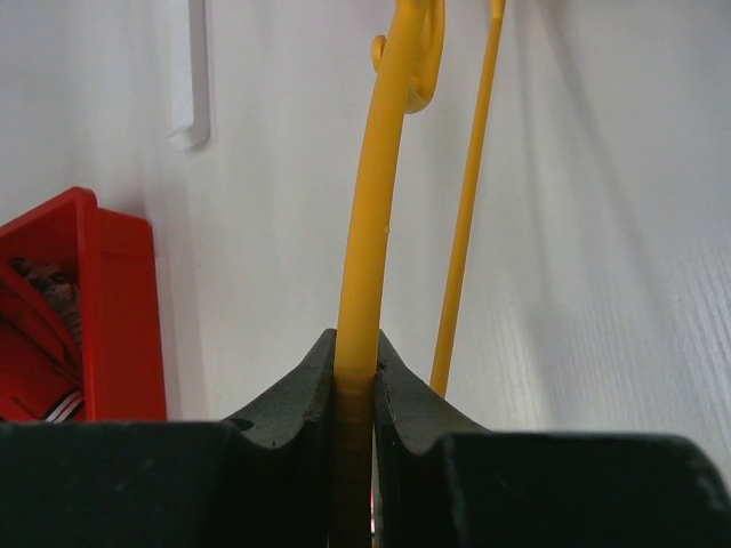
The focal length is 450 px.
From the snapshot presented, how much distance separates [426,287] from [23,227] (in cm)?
40.3

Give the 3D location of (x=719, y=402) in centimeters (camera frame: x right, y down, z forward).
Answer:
(17.9, 6.3, 22.4)

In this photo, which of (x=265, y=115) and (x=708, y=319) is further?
(x=265, y=115)

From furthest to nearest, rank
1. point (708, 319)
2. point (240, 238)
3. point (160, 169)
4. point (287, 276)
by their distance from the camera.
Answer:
point (160, 169)
point (240, 238)
point (287, 276)
point (708, 319)

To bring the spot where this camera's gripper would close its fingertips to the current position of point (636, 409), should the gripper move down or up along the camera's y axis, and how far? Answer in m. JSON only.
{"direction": "down", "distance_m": 0.051}

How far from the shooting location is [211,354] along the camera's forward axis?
40.5cm

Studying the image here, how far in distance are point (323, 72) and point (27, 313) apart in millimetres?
343

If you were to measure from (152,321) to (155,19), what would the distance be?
0.326 m

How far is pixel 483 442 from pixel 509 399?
0.856 ft

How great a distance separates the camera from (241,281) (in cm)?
39.2

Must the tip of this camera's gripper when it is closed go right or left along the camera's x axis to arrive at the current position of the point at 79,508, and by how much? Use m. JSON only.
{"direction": "left", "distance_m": 0.016}

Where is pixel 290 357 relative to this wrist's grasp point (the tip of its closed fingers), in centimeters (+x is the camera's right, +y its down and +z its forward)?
(-5.6, 4.4, 21.1)

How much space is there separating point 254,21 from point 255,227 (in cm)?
19.3

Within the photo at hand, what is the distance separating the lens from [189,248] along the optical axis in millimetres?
430

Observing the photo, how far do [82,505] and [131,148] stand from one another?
53.7 centimetres

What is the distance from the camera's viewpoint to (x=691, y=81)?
0.781 feet

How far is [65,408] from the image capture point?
395 mm

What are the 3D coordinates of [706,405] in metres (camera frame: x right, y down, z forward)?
(0.175, 0.066, 0.226)

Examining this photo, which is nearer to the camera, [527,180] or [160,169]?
[527,180]

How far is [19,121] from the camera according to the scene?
0.624 meters

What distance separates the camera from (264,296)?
1.241 feet

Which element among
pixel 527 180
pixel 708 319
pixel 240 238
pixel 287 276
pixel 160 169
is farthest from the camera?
pixel 160 169

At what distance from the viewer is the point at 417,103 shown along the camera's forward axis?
147 mm

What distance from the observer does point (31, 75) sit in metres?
0.617

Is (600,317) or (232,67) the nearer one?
(600,317)

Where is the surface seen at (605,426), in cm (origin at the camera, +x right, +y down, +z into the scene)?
(13.5, 8.3, 24.8)

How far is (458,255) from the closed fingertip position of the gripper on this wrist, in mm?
157
